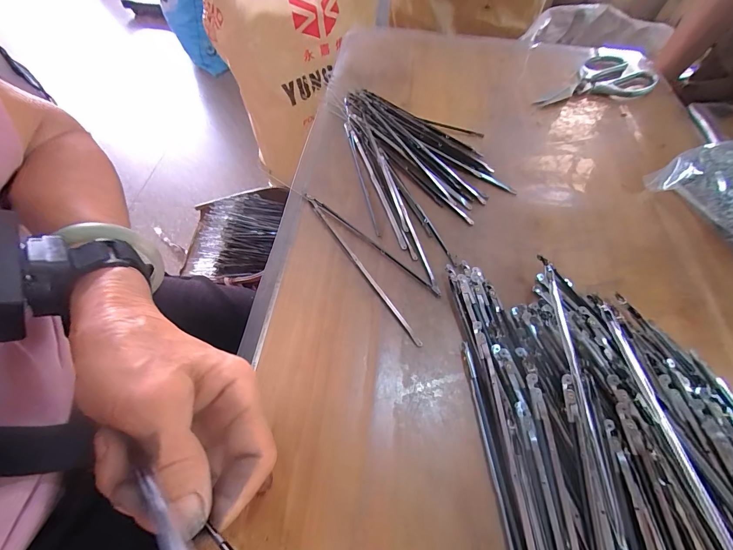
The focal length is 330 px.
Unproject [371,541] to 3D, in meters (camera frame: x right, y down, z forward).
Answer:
(0.003, 0.156, 0.194)

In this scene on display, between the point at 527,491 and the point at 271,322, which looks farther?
the point at 271,322

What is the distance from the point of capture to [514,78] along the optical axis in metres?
0.471

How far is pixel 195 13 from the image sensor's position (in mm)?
1288

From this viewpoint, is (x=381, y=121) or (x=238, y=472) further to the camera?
(x=381, y=121)

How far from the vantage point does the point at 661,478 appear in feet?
0.613

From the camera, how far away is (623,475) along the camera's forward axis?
190mm

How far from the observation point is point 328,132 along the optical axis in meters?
0.388

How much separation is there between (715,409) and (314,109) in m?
0.838

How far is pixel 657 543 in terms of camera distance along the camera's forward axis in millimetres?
179

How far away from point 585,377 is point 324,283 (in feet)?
0.655

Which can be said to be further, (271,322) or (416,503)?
(271,322)

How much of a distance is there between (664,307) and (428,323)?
0.211m

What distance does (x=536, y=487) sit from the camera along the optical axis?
0.653 ft

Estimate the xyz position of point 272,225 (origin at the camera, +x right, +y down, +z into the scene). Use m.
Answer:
(-0.262, -0.139, 0.928)

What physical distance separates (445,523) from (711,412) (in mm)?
176

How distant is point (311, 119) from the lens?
813mm

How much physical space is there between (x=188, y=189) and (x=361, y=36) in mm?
885

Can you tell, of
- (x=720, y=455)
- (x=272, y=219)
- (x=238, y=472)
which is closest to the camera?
(x=238, y=472)

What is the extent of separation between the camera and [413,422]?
23.0 cm

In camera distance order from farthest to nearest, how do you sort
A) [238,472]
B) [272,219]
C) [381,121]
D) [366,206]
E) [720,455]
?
[272,219] > [381,121] > [366,206] > [720,455] > [238,472]

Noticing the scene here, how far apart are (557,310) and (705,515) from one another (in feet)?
0.430

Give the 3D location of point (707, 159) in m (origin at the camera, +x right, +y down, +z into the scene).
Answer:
(0.338, -0.115, 0.330)
